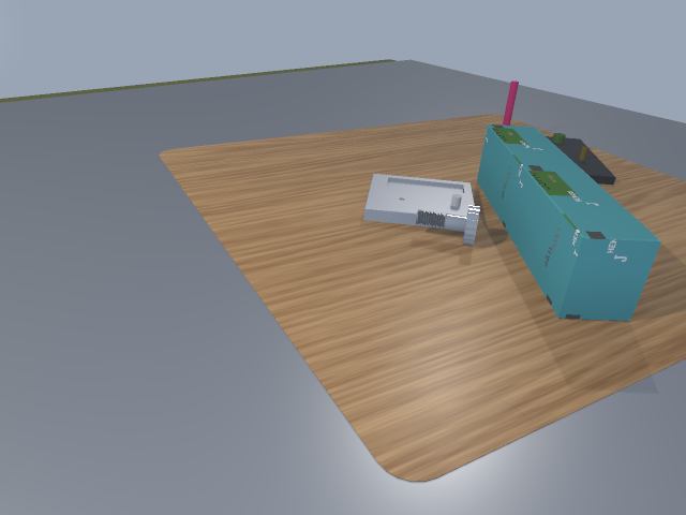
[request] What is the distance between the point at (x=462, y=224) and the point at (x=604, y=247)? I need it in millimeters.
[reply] 113 mm
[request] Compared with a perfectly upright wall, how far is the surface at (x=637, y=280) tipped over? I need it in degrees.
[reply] 0°
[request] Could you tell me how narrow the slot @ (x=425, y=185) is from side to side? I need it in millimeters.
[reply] 20 mm
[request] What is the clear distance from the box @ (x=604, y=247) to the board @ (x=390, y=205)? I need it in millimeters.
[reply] 14 mm
